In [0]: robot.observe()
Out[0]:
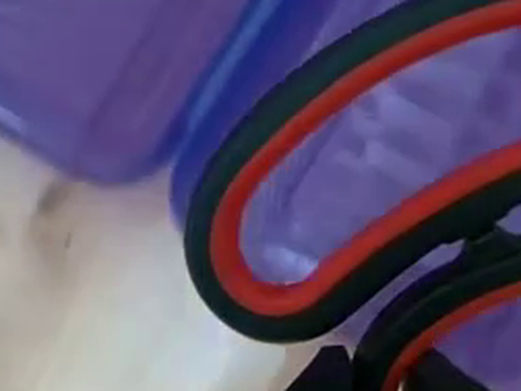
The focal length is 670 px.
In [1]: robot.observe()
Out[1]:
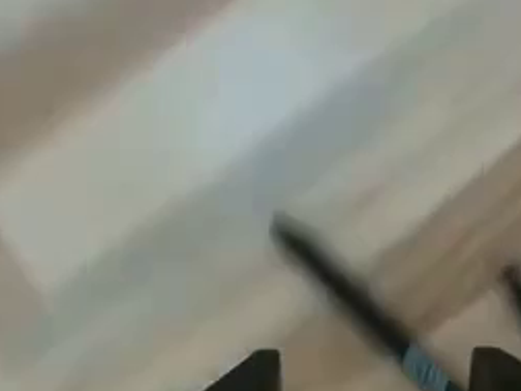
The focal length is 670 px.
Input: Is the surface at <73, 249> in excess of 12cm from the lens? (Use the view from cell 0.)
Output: yes
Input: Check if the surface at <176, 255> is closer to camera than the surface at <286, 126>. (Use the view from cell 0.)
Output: no
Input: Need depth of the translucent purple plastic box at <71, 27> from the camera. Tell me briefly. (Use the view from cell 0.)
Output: The depth is 25.2cm.
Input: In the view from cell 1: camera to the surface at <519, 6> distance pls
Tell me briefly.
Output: 22.6cm from the camera.
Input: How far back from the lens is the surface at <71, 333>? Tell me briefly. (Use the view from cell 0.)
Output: Maybe 22.6cm.
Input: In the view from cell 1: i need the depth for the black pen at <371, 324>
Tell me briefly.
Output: Around 22.4cm.
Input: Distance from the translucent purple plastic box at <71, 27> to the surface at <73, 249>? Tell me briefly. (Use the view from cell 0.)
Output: roughly 8.0cm
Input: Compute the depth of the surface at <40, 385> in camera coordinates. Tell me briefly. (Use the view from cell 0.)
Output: The surface at <40, 385> sits about 22.4cm away.
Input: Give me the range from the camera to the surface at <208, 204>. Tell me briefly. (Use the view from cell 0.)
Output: Looks like 10.0cm.
